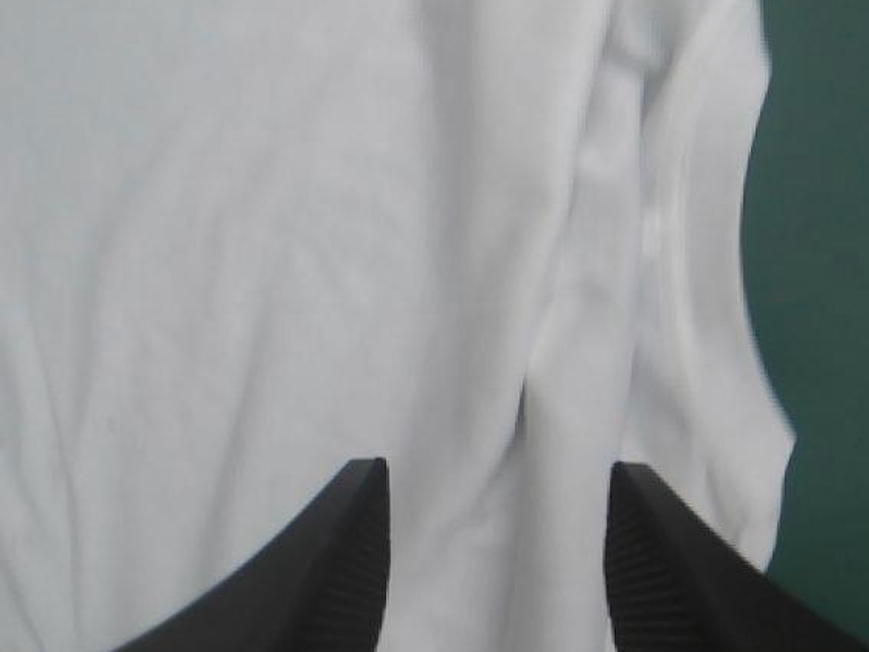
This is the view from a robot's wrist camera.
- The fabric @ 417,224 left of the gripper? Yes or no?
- Yes
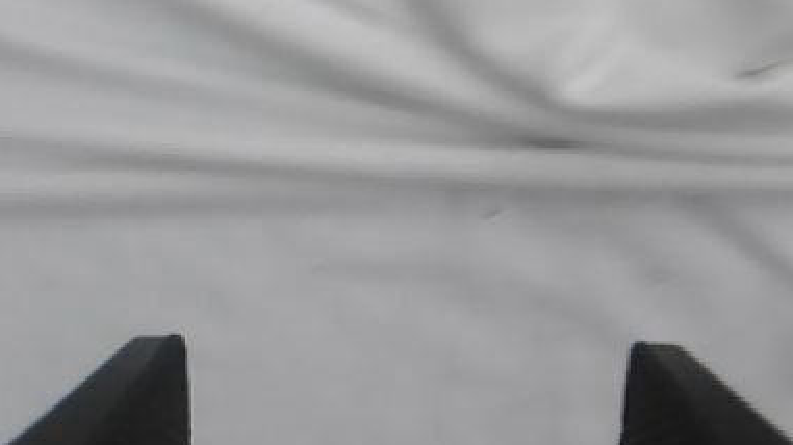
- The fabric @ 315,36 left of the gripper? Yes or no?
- Yes
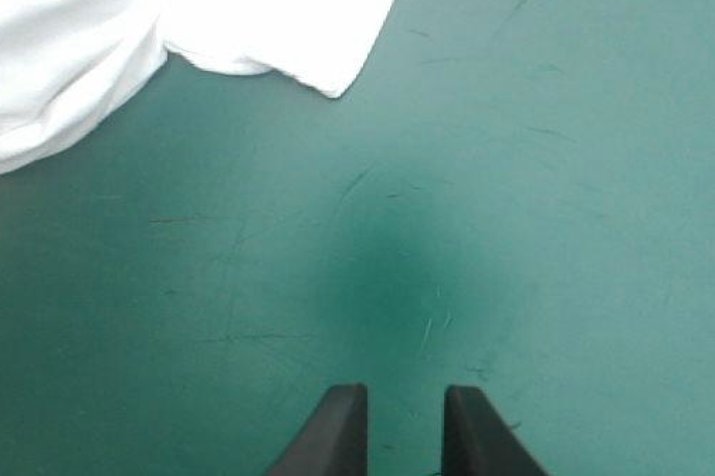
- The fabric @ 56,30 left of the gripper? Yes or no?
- Yes
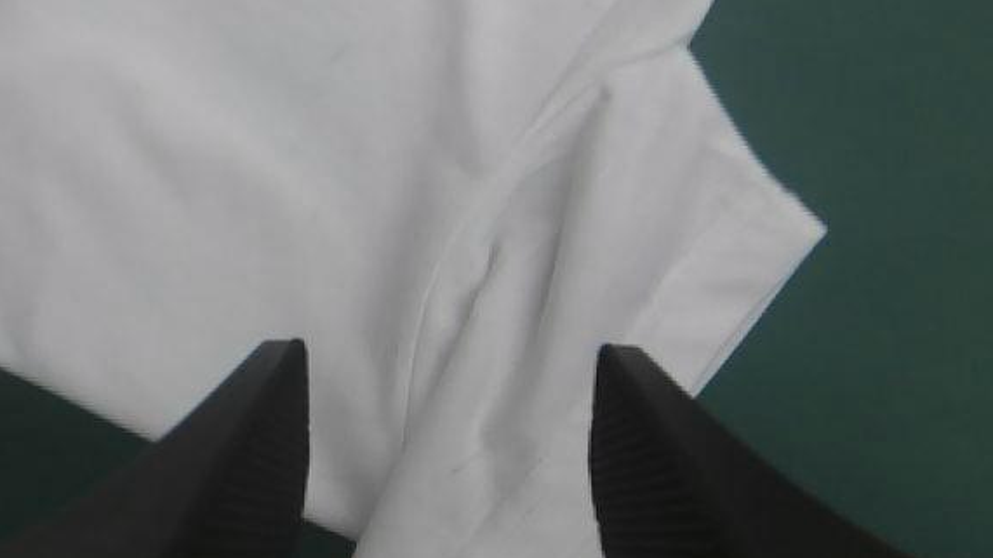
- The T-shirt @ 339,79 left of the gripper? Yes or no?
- Yes
